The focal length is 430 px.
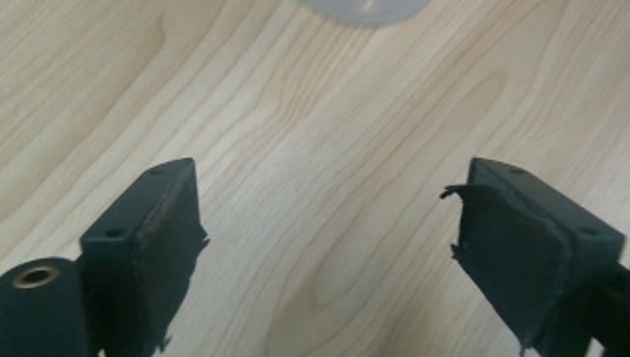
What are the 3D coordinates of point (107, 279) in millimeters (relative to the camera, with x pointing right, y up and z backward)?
(-36, -17, -71)

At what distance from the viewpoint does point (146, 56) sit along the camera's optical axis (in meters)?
0.18

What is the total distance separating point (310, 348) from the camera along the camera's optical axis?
12.6cm

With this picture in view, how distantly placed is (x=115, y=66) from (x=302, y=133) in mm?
88

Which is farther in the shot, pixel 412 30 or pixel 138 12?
pixel 138 12

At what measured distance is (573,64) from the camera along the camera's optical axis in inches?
6.07

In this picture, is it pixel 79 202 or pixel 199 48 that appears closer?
pixel 79 202

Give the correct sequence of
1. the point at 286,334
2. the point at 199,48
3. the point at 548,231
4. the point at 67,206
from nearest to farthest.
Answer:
the point at 548,231, the point at 286,334, the point at 67,206, the point at 199,48

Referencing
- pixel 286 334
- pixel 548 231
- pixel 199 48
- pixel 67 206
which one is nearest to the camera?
pixel 548 231

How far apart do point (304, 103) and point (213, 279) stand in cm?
7.1

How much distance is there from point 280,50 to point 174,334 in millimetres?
111

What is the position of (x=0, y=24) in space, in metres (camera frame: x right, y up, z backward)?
(-0.146, 0.071, -0.197)

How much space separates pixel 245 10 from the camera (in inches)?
7.17

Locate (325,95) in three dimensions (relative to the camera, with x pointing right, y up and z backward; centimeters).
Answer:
(0.4, 3.0, -16.0)

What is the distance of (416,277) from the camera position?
131 mm

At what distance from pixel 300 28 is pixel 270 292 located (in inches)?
4.13

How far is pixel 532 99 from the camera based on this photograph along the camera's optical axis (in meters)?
0.15

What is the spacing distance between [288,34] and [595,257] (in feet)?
0.45

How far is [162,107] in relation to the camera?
0.17 meters

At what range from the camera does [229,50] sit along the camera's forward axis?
0.17 metres

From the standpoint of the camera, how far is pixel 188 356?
129 millimetres

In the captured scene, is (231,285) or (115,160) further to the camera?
(115,160)
